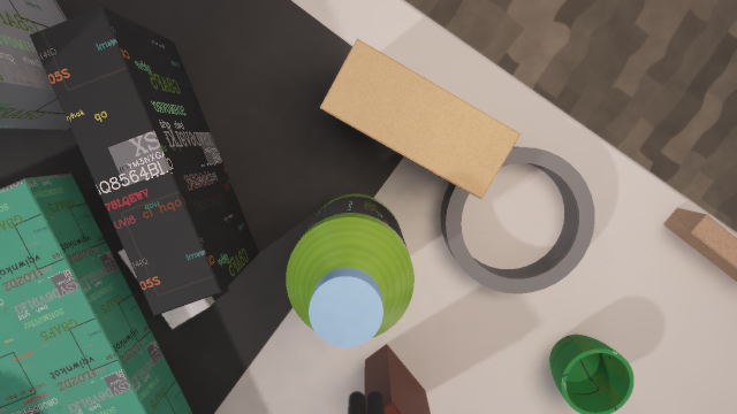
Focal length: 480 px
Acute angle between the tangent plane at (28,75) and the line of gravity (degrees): 0
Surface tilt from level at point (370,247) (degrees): 57
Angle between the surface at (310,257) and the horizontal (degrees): 57
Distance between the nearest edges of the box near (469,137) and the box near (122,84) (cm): 8.2
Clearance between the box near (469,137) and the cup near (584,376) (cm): 13.5
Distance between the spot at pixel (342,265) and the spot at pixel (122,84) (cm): 14.0
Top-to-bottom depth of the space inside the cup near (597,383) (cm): 3.3
